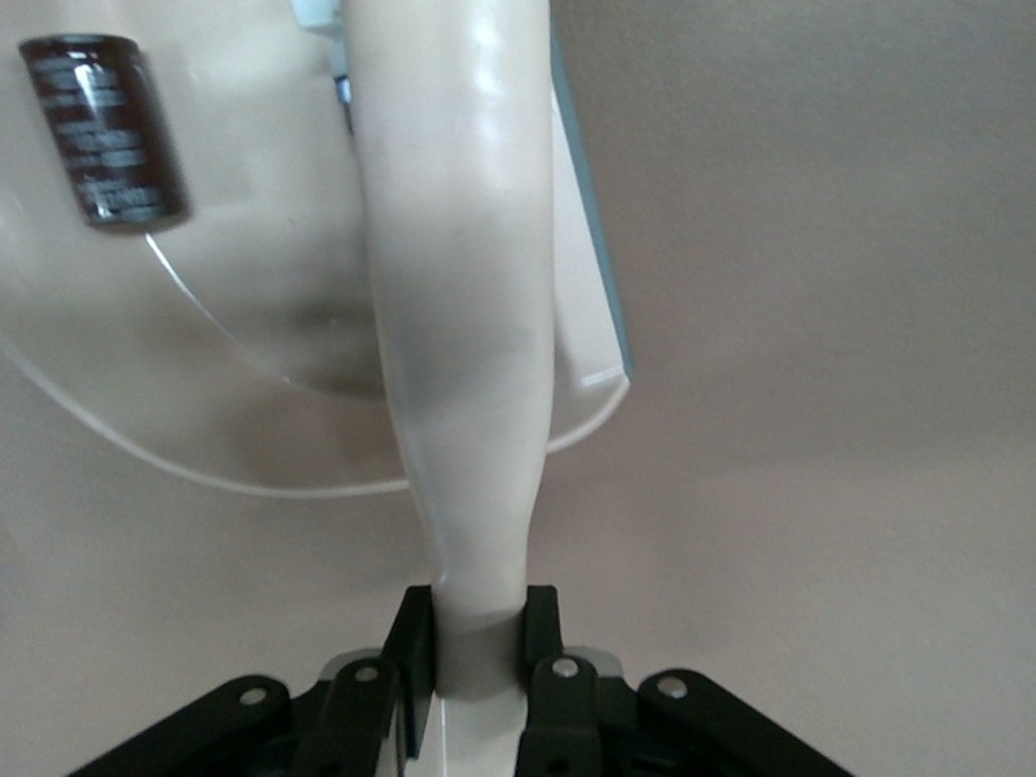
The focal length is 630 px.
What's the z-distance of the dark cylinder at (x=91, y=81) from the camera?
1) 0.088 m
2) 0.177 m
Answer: 2)
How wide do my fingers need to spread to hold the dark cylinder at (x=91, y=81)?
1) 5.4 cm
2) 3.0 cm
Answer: 2)
